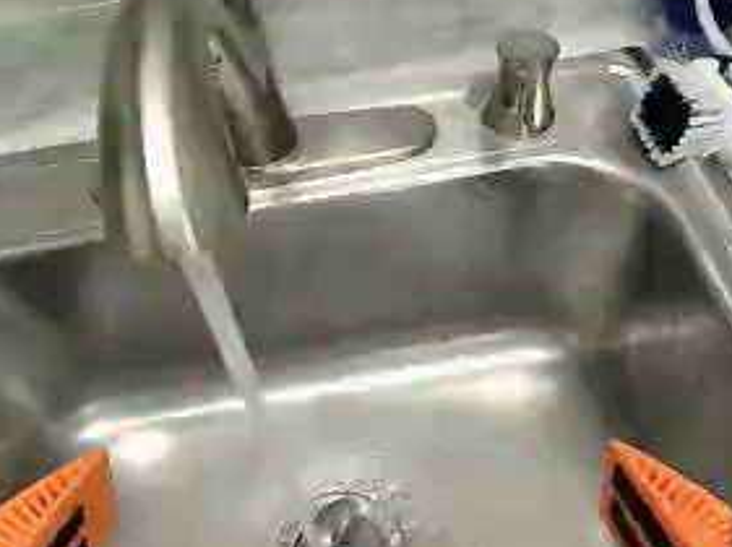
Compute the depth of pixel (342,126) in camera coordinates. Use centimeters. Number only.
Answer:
47.5
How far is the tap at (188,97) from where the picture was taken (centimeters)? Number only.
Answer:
21.3
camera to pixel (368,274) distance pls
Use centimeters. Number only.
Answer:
50.7
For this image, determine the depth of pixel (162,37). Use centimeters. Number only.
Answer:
21.8
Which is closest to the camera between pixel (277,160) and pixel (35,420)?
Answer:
pixel (277,160)
